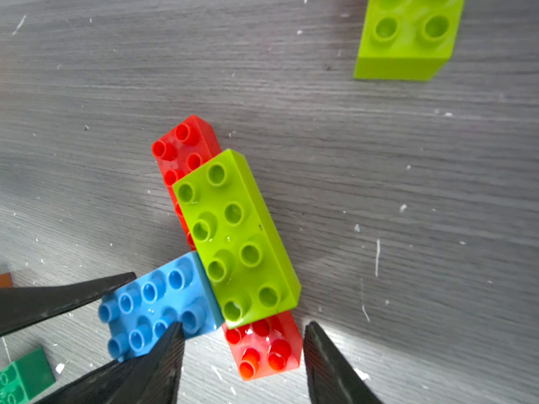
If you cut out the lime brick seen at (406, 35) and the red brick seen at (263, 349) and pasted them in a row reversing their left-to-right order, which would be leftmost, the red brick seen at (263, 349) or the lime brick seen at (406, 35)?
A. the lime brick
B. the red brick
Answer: A.
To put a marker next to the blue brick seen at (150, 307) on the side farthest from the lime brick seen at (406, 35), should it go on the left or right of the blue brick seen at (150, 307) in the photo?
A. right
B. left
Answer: B.
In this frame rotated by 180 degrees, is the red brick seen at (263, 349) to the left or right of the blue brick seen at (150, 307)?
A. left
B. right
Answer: A.
